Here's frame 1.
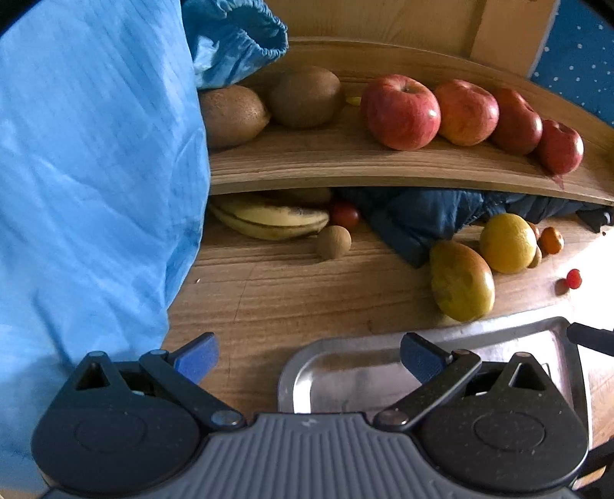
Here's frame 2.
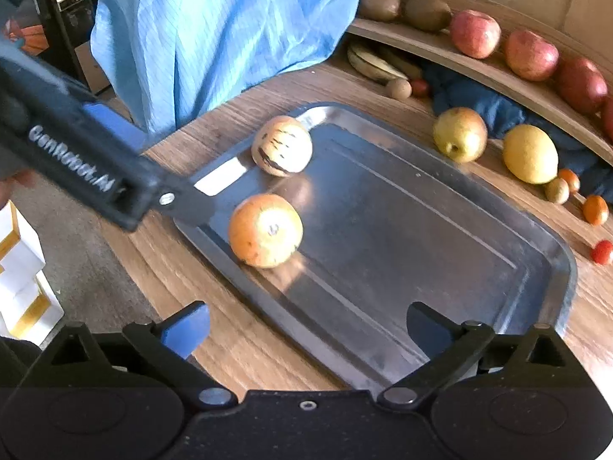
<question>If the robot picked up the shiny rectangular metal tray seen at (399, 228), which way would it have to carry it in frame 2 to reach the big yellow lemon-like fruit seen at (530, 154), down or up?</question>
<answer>up</answer>
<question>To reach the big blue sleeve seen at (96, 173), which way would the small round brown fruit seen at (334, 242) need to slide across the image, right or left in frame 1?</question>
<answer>left</answer>
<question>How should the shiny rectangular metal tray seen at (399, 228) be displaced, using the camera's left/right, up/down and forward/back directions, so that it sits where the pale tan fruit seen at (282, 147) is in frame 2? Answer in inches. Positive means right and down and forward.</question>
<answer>-3.6, -2.4, -0.3</answer>
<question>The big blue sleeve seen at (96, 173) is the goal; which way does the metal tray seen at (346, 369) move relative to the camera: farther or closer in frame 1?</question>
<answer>closer</answer>
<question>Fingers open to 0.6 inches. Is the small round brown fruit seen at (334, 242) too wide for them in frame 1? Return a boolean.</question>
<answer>true</answer>
